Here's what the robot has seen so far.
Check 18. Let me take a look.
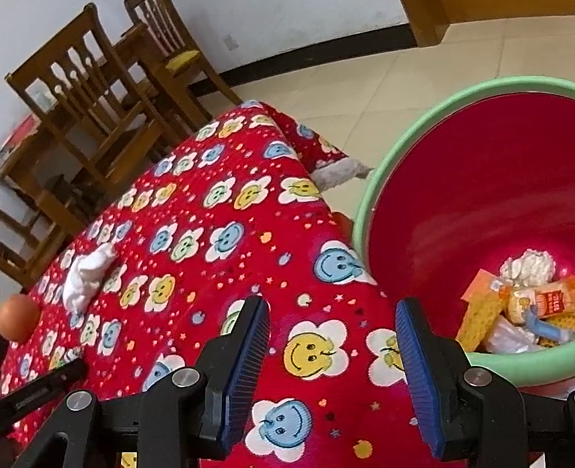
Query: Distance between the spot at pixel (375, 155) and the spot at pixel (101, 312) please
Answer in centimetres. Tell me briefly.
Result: Approximately 100.9 cm.
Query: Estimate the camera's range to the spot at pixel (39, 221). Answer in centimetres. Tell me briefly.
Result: 172.9 cm or so.
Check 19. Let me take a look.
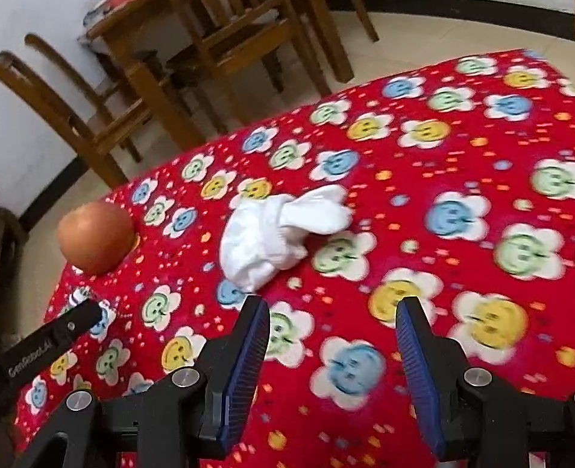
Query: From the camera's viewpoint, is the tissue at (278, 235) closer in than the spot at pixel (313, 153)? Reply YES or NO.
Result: YES
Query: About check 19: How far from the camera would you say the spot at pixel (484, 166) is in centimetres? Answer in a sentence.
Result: That's 21.6 cm.
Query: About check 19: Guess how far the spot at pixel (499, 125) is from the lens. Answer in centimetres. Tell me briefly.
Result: Somewhere near 23.3 cm.
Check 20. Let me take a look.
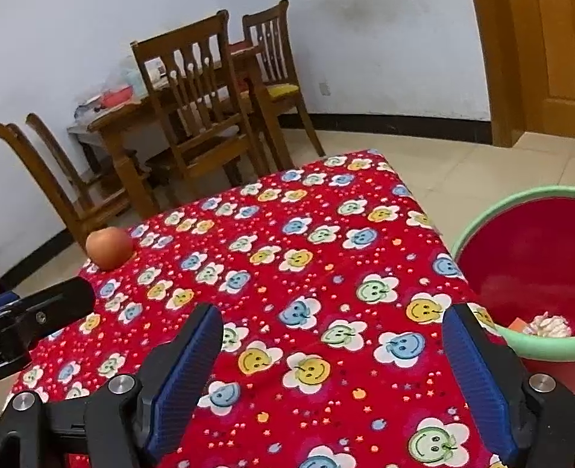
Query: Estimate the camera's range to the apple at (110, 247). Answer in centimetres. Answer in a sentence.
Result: The camera is 53.8 cm from the apple at (110, 247).
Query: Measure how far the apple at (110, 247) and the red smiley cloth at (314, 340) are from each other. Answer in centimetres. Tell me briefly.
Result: About 38.7 cm apart.
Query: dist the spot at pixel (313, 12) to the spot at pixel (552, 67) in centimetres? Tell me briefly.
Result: About 138.8 cm, straight-line.
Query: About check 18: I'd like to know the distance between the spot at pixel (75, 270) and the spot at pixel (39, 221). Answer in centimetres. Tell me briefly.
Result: roughly 180.4 cm
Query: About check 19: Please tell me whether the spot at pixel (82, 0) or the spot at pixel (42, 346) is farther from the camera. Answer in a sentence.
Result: The spot at pixel (82, 0) is further away.
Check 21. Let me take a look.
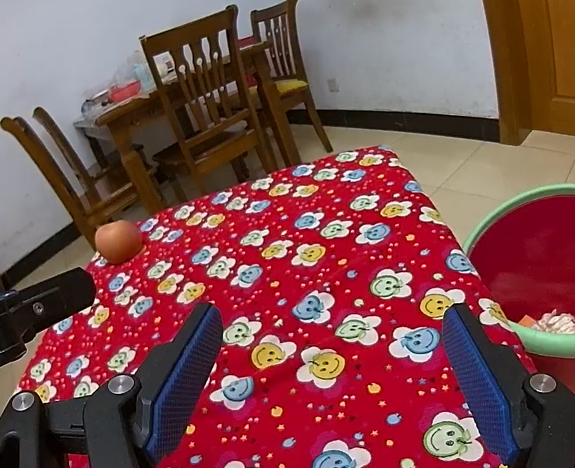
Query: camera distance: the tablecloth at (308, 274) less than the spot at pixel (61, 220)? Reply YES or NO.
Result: YES
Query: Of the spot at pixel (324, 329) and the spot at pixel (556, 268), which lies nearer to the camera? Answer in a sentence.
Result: That's the spot at pixel (324, 329).
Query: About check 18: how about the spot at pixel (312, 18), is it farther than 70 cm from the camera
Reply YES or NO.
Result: YES
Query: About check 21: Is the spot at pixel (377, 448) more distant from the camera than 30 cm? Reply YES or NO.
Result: NO
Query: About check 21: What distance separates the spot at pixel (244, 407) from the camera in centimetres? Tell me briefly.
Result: About 26.8 cm from the camera.
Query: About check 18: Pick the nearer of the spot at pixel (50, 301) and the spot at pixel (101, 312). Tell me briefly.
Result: The spot at pixel (101, 312), it seems.
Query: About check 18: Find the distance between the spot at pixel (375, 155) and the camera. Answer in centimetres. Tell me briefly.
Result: 116.6 cm from the camera.
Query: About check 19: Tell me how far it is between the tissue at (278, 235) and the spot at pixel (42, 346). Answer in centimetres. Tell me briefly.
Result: About 14.7 cm apart.
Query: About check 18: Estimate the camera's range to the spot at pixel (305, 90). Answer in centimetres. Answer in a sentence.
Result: The camera is 172.5 cm from the spot at pixel (305, 90).
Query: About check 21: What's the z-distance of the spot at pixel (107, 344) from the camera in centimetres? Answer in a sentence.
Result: The depth is 39.1 cm.
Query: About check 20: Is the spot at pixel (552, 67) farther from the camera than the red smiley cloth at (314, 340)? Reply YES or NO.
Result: YES
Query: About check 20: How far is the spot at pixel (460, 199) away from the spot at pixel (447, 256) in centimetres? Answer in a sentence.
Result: I'd say 116.2 cm.
